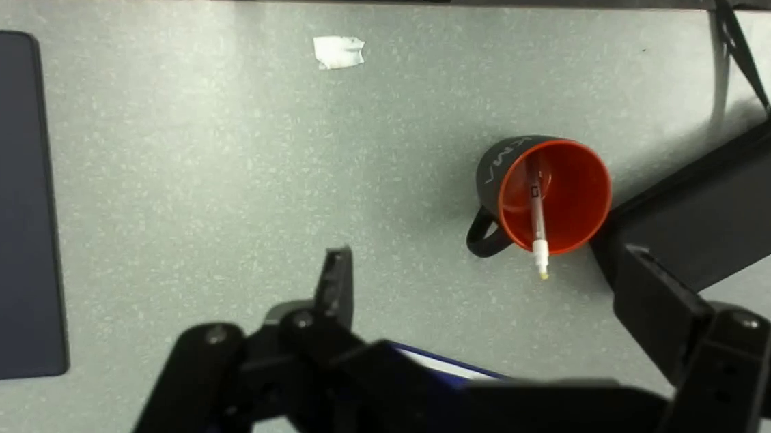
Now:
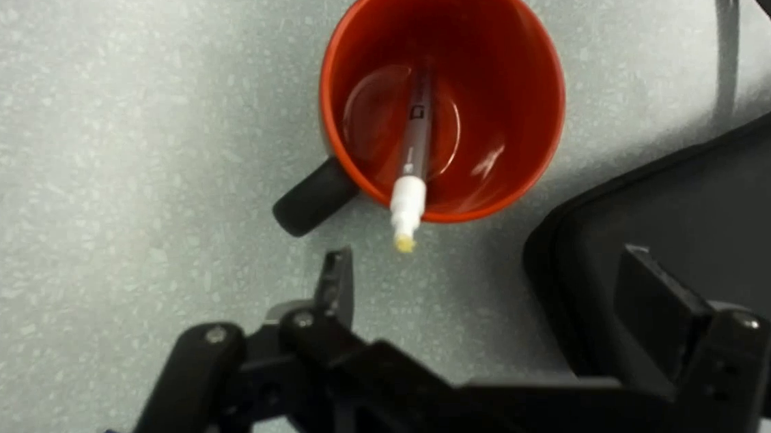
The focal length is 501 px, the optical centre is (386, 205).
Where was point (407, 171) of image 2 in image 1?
[538, 236]
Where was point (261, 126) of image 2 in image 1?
[441, 186]
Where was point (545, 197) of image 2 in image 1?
hidden
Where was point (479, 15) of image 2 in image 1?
[566, 147]
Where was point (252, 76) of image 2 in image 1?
[434, 160]
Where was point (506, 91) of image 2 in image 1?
[579, 173]
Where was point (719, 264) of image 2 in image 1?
[694, 243]
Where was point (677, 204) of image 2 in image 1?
[673, 214]
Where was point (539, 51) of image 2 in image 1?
[598, 168]
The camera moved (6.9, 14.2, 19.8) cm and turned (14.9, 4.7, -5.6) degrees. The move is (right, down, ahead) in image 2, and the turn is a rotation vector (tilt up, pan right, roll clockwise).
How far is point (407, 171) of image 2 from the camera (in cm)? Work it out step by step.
Match in image 1: (538, 236)
Lens distortion: small
Without the rotation = (538, 236) rotated by (-14.9, -4.7, 5.6) degrees = (491, 383)
Shift in y = 383 - 171 = 212 px
Pixels from centre = 383 - 205 = 178 px
Depth = (focal length * move down - pixels from centre * move ahead) / shift = (501 * 14.2 - 178 * 19.8) / 212 = (7114.2 - 3524.4) / 212 = 3589.8 / 212 = 16.9 cm
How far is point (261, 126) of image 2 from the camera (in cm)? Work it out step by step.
Match in image 1: (441, 186)
Lens distortion: small
Without the rotation = (441, 186) rotated by (-14.9, -4.7, 5.6) degrees = (396, 321)
Shift in y = 321 - 126 = 195 px
Pixels from centre = 321 - 205 = 116 px
Depth = (focal length * move down - pixels from centre * move ahead) / shift = (501 * 14.2 - 116 * 19.8) / 195 = (7114.2 - 2296.8) / 195 = 4817.4 / 195 = 24.7 cm
